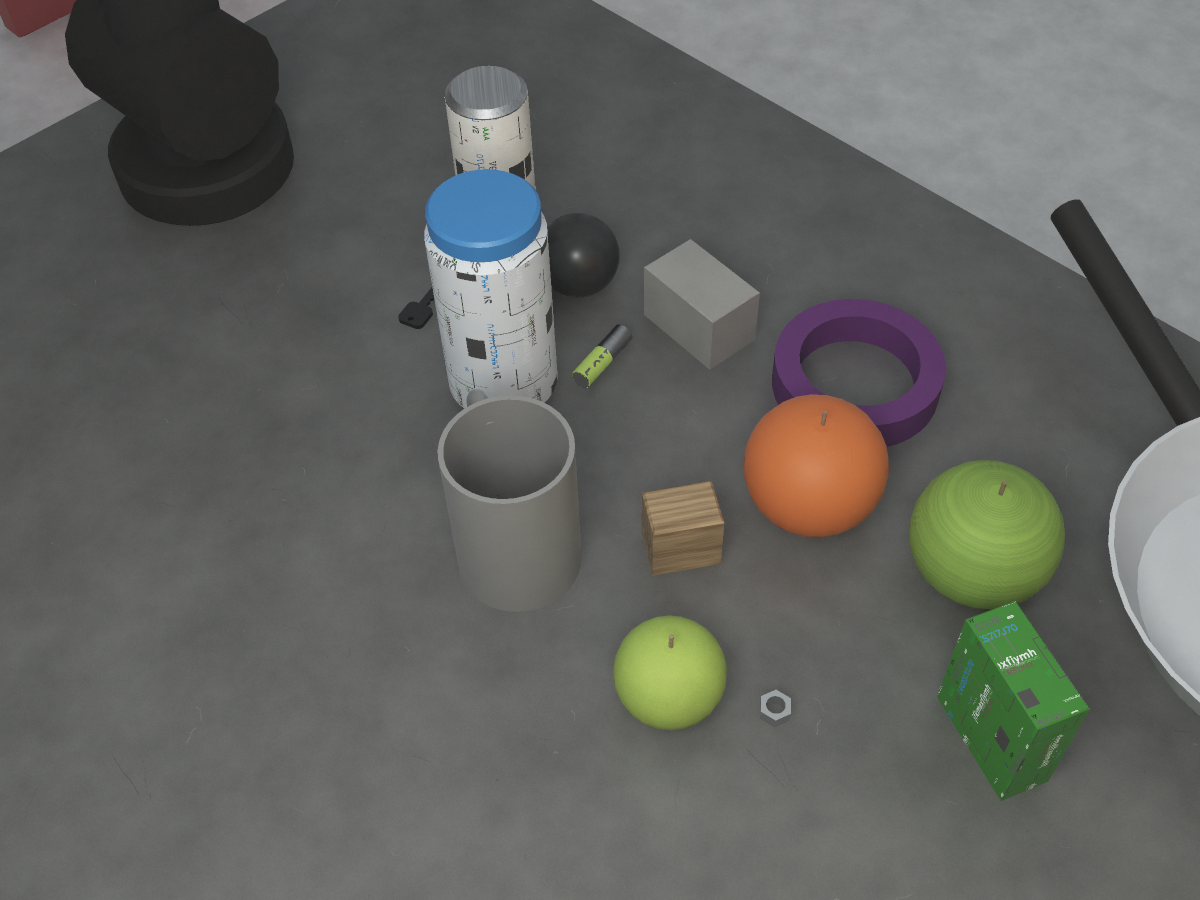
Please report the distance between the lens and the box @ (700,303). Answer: approximately 856 mm
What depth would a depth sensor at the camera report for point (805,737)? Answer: approximately 721 mm
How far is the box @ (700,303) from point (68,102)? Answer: approximately 1537 mm
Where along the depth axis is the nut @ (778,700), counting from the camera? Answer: approximately 730 mm
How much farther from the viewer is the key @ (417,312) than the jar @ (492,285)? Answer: approximately 156 mm
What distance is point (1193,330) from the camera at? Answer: approximately 1709 mm
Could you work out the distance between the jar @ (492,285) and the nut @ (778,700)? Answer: approximately 279 mm
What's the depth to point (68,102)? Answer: approximately 2045 mm
